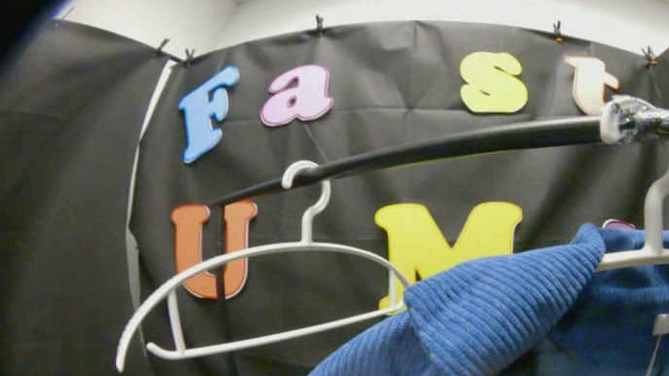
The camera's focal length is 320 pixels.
The real-world distance between pixel (486, 108) and pixel (313, 209) is approximately 55.2 cm.
Compared with pixel (313, 209), pixel (185, 195) is farther from the lens by 53.8 cm.
From the lens, pixel (470, 53) is about 70.1 cm away.
